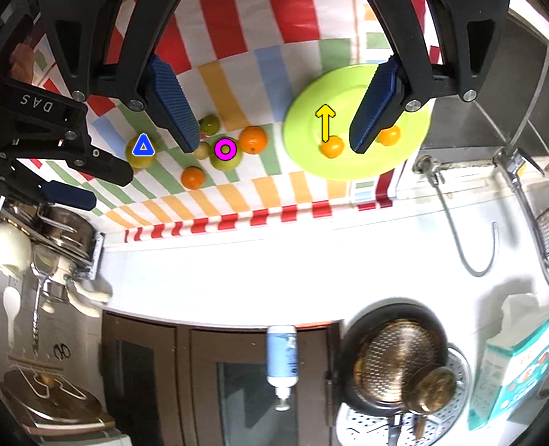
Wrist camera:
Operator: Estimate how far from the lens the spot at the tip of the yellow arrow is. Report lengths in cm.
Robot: 25.3 centimeters
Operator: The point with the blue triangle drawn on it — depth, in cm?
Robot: 26.3 centimeters
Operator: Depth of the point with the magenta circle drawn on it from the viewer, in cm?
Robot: 28.3 centimeters
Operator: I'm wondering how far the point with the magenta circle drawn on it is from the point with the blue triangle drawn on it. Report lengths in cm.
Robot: 12.4 centimeters
